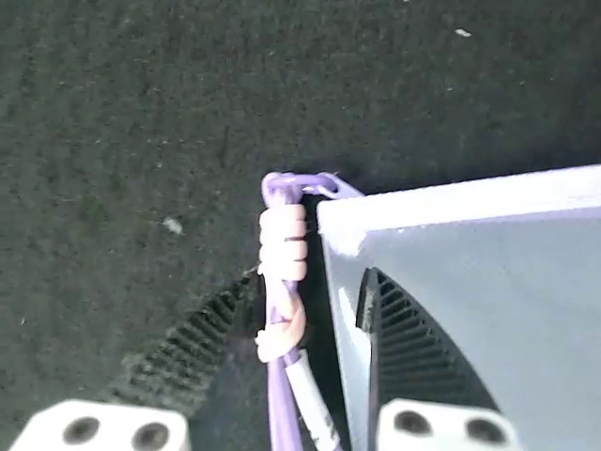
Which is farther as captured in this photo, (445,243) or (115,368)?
(115,368)

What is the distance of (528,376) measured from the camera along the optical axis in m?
0.14

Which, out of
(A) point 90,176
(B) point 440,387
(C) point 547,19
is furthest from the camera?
(A) point 90,176

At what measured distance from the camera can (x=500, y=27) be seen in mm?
130

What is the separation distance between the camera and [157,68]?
0.17 meters

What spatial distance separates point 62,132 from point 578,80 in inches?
7.52

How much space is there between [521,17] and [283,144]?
0.08m

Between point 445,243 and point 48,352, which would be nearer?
point 445,243

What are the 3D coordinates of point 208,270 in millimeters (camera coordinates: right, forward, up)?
(-34, 171, -20)

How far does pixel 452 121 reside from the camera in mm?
137

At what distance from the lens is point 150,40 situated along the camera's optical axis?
0.16m

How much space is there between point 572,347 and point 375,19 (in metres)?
0.12

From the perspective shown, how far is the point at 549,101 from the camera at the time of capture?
12.9 centimetres

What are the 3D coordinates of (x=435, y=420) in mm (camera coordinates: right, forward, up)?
(25, 76, -35)

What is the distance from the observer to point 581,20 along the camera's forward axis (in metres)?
0.12

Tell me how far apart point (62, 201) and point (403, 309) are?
0.15 m

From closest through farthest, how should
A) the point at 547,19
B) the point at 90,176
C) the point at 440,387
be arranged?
the point at 440,387, the point at 547,19, the point at 90,176

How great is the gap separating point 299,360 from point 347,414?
0.129ft

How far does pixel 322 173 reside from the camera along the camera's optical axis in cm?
14.9

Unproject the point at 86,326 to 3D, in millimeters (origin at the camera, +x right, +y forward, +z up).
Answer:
(-94, 192, -47)

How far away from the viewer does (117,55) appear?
0.17 metres

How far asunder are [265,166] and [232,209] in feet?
0.07

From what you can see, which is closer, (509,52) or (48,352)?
(509,52)
